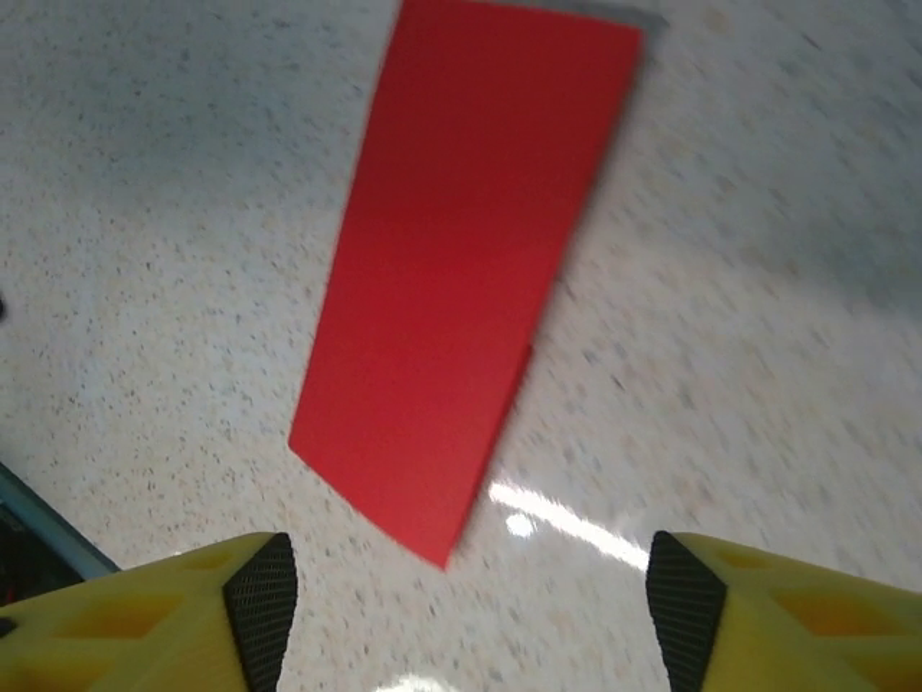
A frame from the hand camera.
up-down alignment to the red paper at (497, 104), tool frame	Up: 63 mm
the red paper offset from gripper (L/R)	Right: 10 mm
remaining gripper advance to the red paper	136 mm
